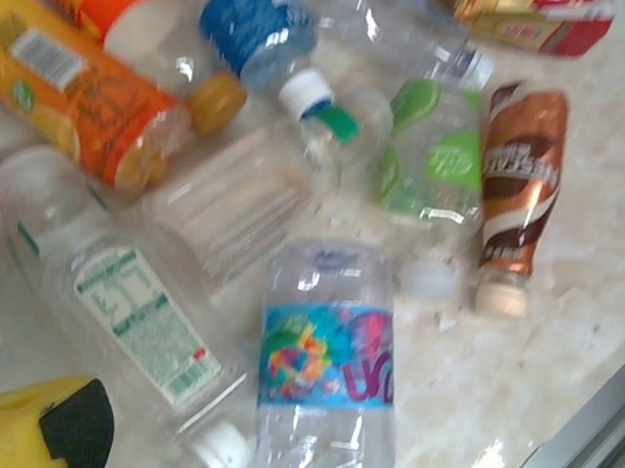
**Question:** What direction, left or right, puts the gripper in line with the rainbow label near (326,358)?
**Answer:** From what I can see, left.

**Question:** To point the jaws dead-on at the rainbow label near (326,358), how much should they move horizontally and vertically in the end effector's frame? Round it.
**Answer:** It's 1 inch to the left and 4 inches down in the gripper's frame.

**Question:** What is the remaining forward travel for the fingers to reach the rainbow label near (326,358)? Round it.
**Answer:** Roughly 5 inches.

